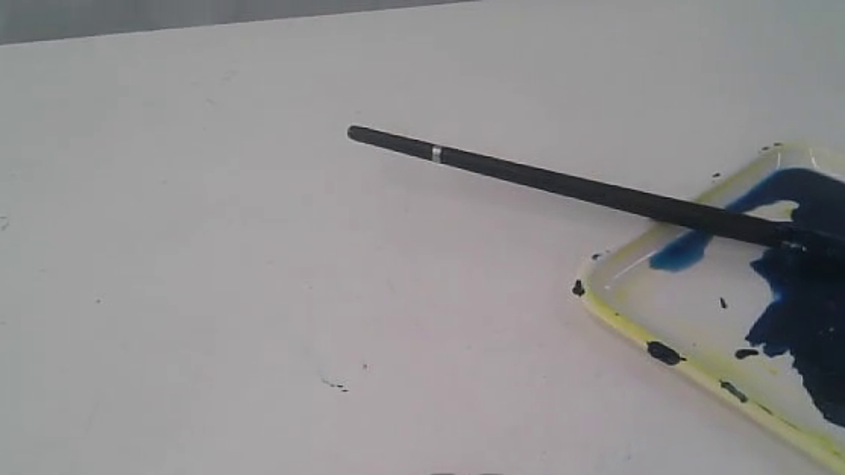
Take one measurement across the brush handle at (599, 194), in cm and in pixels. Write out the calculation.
Actual size ≈ 24.7 cm
Edge pixels: (347, 134), (785, 238)
Size in the image = √((785 - 347)² + (238 - 134)²) = 450 px
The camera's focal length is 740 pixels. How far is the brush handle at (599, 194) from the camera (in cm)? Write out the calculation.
Distance = focal length × actual size / size in the image = 740 × 24.7 / 450 = 40.6 cm
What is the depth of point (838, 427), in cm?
28.8
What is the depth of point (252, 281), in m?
0.383
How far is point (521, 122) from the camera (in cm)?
48.6
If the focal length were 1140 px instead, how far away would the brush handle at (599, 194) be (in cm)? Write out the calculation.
Distance = focal length × actual size / size in the image = 1140 × 24.7 / 450 = 62.6 cm
